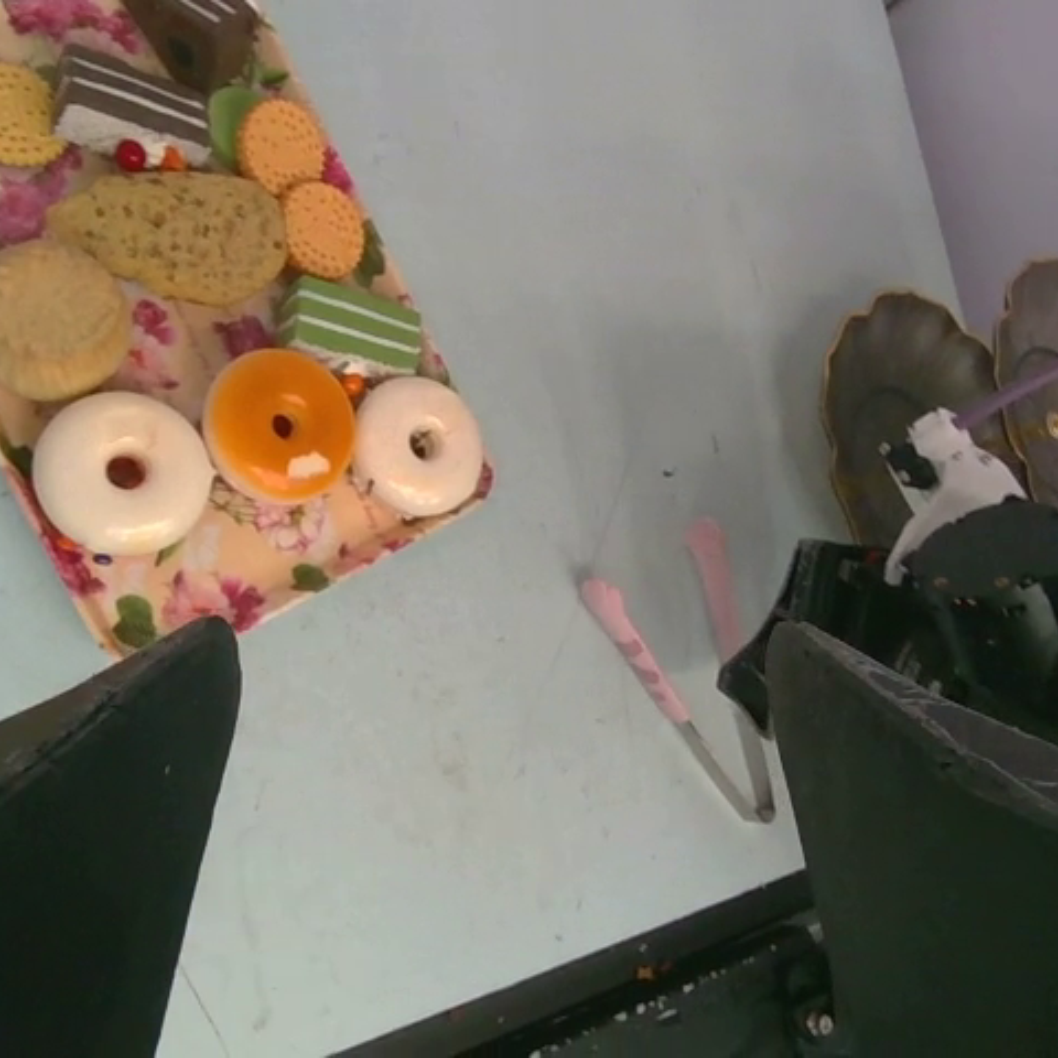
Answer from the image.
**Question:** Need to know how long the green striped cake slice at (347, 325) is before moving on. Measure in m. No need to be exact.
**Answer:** It measures roughly 0.07 m.

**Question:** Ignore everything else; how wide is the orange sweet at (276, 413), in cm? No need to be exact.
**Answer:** roughly 7 cm

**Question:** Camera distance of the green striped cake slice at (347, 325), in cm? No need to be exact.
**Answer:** Depth: 45 cm.

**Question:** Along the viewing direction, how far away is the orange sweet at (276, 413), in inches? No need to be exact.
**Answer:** 17 in or so.

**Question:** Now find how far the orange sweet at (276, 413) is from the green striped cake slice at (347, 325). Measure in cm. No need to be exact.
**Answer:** Close to 6 cm.

